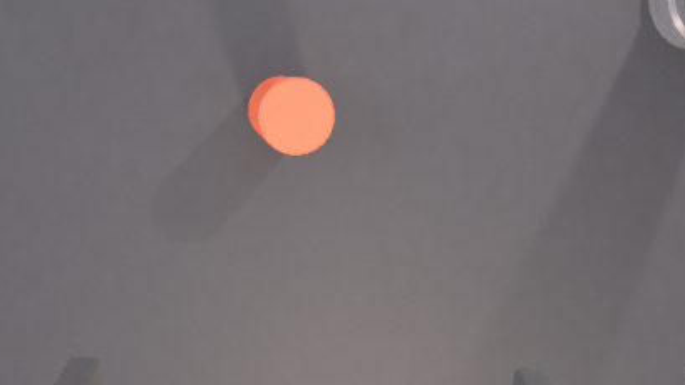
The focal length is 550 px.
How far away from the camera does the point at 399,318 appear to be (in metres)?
0.411

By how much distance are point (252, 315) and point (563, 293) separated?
0.245 m

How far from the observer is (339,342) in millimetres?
402

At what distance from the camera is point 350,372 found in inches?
16.15

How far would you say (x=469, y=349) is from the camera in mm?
433

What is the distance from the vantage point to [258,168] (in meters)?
0.360

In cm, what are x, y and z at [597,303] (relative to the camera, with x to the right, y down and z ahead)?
(20.5, 9.0, 45.6)

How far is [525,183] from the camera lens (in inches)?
16.34

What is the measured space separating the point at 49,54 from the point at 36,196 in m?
0.085

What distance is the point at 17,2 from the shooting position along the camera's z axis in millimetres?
303

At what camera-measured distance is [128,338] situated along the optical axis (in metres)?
0.361

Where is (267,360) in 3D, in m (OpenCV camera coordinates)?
(-0.053, 0.119, 0.391)
